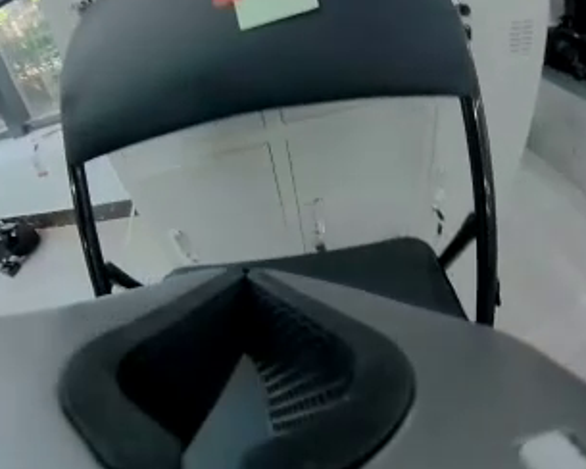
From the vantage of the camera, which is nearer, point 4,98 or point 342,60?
point 342,60

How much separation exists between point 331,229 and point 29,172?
1147mm

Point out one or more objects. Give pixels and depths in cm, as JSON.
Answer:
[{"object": "chair", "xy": [262, 27], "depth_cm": 20.9}]

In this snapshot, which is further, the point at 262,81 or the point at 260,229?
the point at 260,229

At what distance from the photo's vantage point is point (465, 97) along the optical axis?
238mm

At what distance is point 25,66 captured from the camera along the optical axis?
814 mm

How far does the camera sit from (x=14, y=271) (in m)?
0.909

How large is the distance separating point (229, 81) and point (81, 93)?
164mm

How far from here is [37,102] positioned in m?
0.957

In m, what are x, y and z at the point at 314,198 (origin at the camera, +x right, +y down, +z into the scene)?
(0.043, -0.068, 0.580)

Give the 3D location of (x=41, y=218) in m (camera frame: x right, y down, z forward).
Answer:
(-1.094, 0.011, 1.031)

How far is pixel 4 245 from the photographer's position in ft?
2.974

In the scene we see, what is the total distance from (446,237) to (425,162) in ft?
0.819

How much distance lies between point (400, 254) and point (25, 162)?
1272 millimetres

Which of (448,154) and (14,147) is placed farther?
(14,147)

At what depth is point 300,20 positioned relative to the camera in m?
0.206

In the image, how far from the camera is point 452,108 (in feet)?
1.604

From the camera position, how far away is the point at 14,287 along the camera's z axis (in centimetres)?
88.0
